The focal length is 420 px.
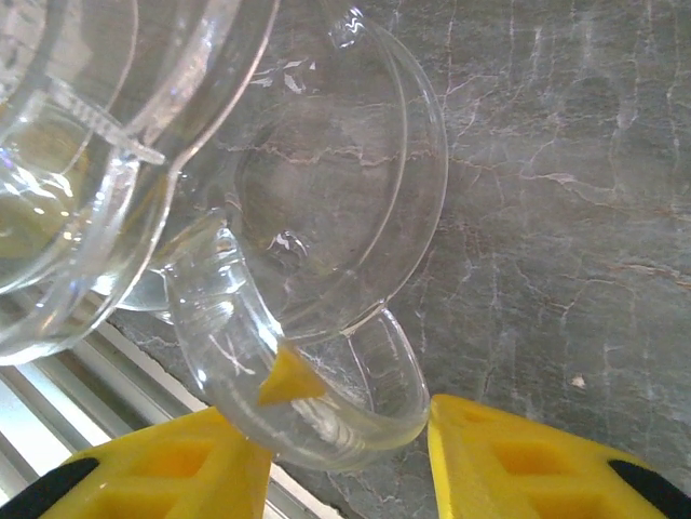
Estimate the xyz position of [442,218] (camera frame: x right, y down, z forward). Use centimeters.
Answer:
(2.9, -1.1, 13.1)

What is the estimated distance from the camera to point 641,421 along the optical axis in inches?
4.24

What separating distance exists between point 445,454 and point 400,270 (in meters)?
0.063

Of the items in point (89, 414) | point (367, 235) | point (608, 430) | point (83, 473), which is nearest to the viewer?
point (83, 473)

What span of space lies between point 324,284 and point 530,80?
89 millimetres

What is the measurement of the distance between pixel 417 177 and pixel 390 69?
0.127 ft

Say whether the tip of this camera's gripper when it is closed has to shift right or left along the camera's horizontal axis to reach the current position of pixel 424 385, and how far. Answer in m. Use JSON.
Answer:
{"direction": "right", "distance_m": 0.022}

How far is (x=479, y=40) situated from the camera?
132mm

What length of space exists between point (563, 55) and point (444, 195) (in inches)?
2.06

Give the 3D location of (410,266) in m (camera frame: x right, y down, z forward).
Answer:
(0.019, 0.003, 0.133)

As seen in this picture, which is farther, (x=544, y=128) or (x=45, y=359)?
(x=45, y=359)

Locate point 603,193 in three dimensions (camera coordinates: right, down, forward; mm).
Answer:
(70, -17, 116)

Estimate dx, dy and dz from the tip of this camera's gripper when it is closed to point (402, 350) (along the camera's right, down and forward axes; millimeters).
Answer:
(16, -6, 37)

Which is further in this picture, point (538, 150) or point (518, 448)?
point (538, 150)

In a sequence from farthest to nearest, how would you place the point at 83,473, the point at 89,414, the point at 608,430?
1. the point at 89,414
2. the point at 608,430
3. the point at 83,473

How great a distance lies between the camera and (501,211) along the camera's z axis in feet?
0.410

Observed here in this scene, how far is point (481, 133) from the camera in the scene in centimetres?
12.9

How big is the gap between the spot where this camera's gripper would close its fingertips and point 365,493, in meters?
0.056

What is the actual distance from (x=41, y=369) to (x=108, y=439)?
0.170 ft

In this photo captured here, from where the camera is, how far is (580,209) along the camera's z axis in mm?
117

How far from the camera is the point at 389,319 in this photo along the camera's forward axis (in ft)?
0.436

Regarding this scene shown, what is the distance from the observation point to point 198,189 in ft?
0.546

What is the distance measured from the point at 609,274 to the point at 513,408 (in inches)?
1.79

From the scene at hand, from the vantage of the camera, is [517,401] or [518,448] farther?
[517,401]

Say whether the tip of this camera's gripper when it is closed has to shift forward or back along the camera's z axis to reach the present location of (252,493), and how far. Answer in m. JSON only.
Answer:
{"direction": "back", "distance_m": 0.017}

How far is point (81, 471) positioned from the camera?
6.0cm

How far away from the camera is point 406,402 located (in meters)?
0.126
